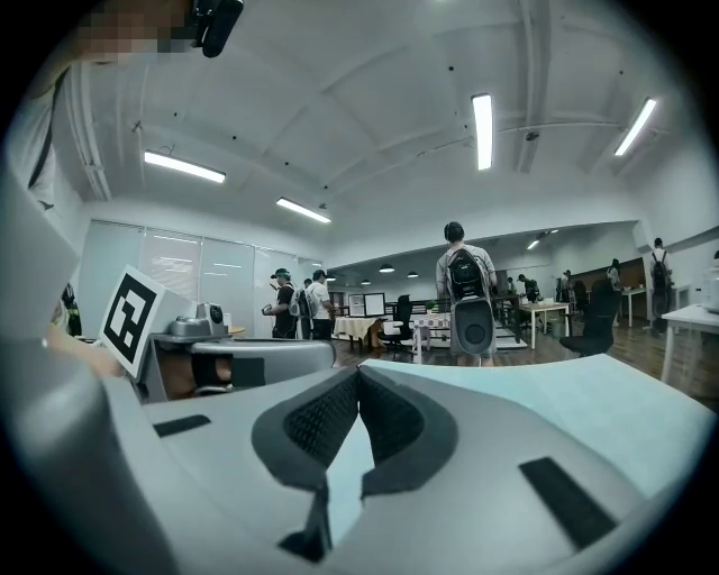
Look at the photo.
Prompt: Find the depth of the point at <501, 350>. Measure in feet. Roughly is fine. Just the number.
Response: 8

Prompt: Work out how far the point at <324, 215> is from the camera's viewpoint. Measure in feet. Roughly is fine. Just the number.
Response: 11

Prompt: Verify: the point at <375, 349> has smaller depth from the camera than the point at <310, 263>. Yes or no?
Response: yes

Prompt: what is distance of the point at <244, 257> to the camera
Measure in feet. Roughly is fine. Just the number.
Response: 10

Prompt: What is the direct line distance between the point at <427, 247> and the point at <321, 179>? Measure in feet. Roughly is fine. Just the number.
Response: 9

